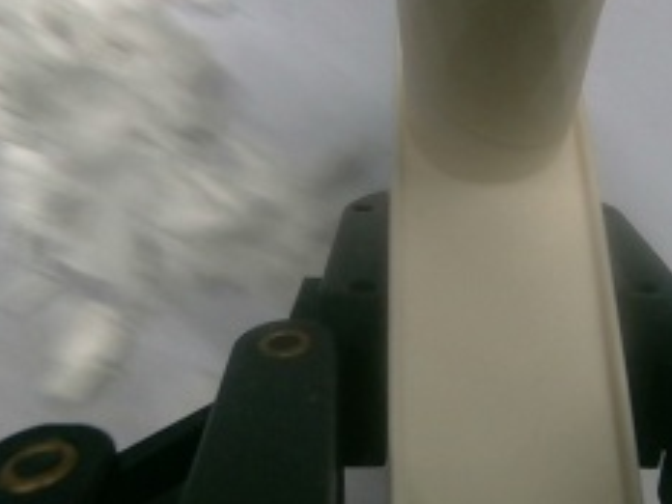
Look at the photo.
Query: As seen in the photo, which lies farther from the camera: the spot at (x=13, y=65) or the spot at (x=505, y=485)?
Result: spot at (x=13, y=65)
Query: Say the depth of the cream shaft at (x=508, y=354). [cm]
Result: 7.4
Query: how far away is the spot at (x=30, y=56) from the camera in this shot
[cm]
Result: 17.7
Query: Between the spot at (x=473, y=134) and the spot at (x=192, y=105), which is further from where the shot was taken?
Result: spot at (x=192, y=105)
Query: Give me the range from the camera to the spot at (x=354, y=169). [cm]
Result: 17.3
